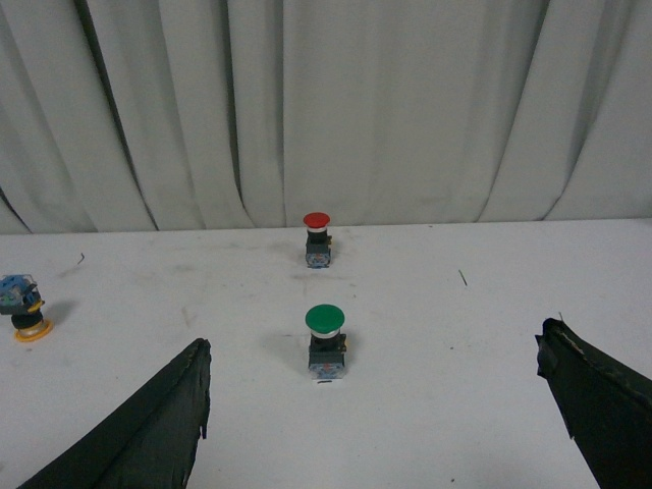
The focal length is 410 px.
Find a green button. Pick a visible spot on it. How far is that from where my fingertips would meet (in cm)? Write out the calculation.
Where the fingertips would meet: at (358, 340), depth: about 10.0 cm
Green button: at (324, 318), depth: about 38.4 cm
Ahead = object depth - fingertip depth = 38.4 - 10.0 = 28.4 cm
Right of the fingertips: about -1.0 cm
Down from the fingertips: about 4.3 cm
Distance = sqrt(ahead^2 + right^2 + down^2) = sqrt(28.4^2 + (-1.0)^2 + 4.3^2) = 28.7 cm
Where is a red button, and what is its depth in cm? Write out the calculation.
Position in the image: (316, 219)
Opposite edges: (304, 220), (329, 220)
Span in pixels = 329 - 304 = 25 px
True span: about 3.6 cm
Distance = focal length * true span / span in pixels = 410 * 3.6 / 25 = 59.0 cm
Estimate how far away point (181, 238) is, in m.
0.689
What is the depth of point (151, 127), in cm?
59.6
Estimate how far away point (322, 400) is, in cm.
39.8
